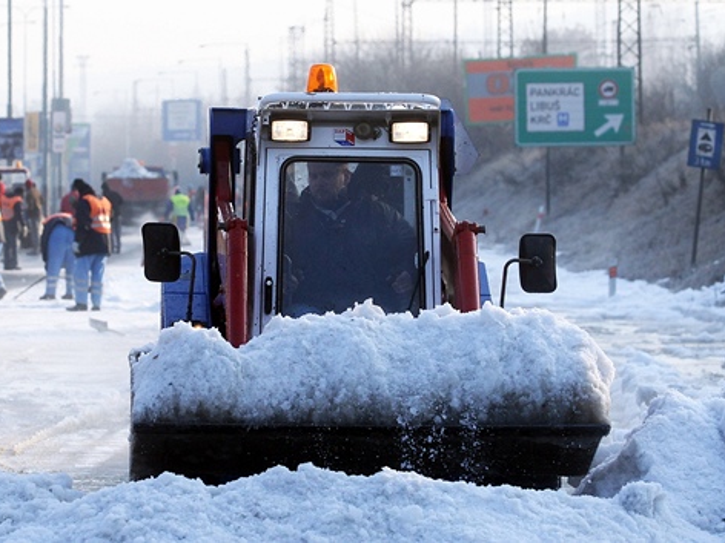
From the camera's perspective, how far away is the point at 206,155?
905cm

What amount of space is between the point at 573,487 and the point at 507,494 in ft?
6.56

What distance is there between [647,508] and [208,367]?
5.95ft

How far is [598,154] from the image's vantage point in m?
51.8

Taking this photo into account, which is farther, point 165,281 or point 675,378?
point 675,378

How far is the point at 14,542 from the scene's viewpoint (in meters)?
5.68

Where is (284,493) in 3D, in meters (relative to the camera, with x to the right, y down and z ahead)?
(-0.29, 0.84, 5.98)

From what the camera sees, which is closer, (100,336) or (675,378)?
(675,378)

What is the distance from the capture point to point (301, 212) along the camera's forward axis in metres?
7.89

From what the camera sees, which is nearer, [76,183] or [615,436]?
[615,436]

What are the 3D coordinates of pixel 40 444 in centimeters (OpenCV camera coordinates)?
(-218, 117, 1071)

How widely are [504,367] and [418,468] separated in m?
0.54

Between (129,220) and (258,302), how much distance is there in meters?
57.0

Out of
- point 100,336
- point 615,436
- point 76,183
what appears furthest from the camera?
point 76,183

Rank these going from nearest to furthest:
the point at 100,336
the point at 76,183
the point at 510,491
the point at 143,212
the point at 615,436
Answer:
the point at 510,491 → the point at 615,436 → the point at 100,336 → the point at 76,183 → the point at 143,212

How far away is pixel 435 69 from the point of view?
78522 millimetres

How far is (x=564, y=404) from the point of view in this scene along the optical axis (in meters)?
6.35

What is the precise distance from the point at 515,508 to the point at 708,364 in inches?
412

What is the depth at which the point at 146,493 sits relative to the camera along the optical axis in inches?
233

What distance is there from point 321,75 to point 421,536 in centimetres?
406

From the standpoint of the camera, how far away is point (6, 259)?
112ft

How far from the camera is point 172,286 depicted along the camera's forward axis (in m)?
8.45

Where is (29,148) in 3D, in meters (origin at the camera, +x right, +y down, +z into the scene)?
(-13.82, -5.14, 65.80)
